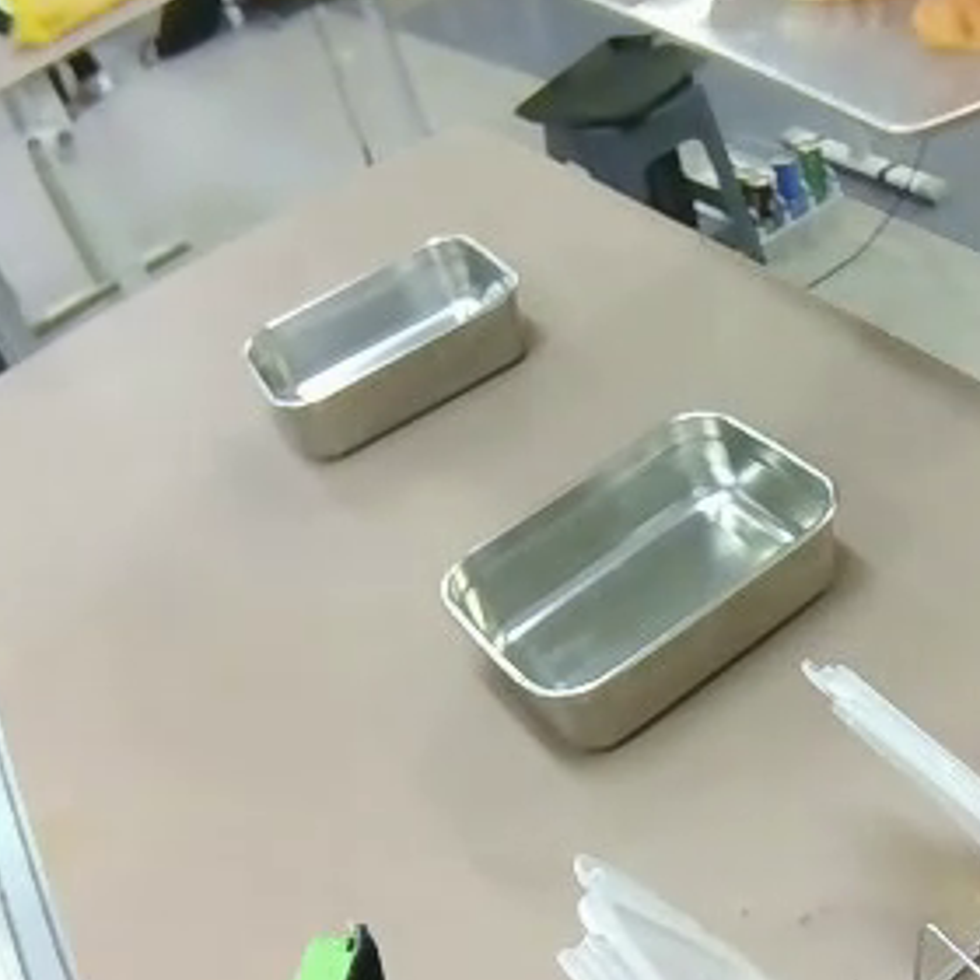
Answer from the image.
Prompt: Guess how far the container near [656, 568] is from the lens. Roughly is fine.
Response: 0.67 m

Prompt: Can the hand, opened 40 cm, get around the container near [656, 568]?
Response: yes

